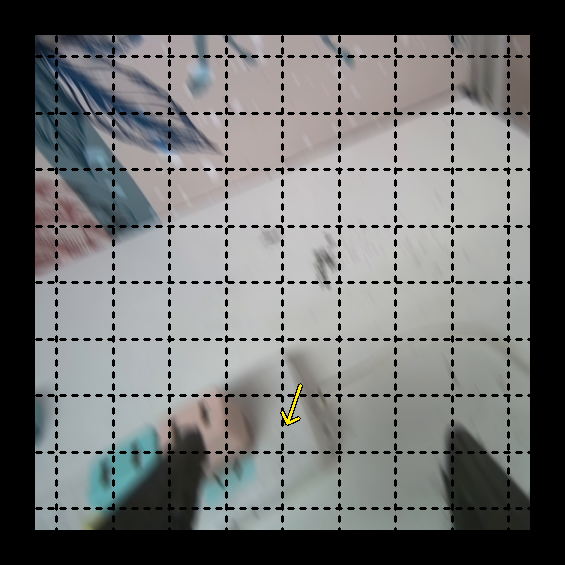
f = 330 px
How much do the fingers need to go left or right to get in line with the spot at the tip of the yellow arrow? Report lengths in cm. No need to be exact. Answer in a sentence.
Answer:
I need to move sideways to line up with the spot at the tip of the yellow arrow, and the move is 2 centimeters to the left.
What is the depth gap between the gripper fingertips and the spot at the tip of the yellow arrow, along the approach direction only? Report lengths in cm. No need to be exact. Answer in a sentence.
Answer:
Only counting the approach direction, the spot at the tip of the yellow arrow is forward of the fingertip plane by 9 centimeters.
